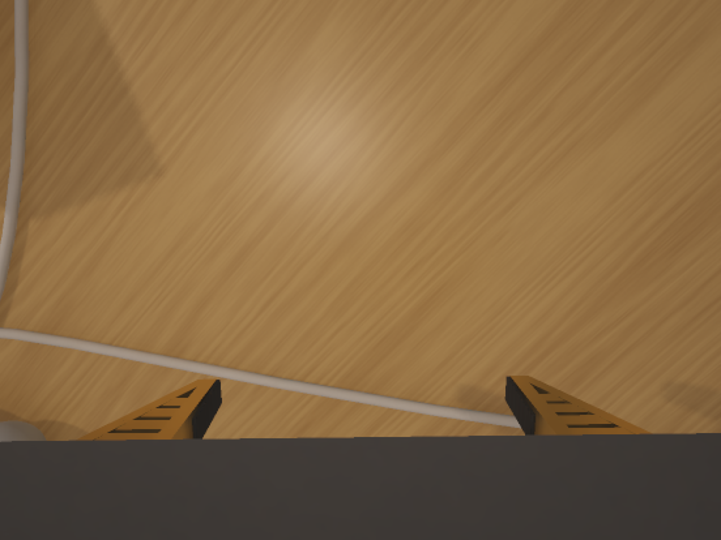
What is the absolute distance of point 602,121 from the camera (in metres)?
0.13

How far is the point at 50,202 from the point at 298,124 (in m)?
0.09

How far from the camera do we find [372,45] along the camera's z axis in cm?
13.4

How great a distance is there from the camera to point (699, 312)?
0.467 ft

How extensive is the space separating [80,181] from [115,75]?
0.04 m

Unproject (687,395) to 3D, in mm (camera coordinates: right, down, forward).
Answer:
(101, 39, 148)

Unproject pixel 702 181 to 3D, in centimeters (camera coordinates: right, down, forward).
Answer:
(9.7, -2.5, 13.4)

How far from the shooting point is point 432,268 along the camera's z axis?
14.6 centimetres

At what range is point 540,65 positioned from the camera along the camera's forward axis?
131 millimetres

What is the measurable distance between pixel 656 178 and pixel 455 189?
57 mm

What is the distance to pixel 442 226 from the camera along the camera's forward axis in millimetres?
143

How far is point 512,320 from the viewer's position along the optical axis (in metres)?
0.15

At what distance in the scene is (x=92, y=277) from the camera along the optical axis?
15.7cm

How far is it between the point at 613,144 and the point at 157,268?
0.472 ft

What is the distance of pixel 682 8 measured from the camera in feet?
0.41

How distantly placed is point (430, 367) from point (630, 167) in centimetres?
8.4

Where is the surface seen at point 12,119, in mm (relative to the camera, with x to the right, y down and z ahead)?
(-109, -47, 148)
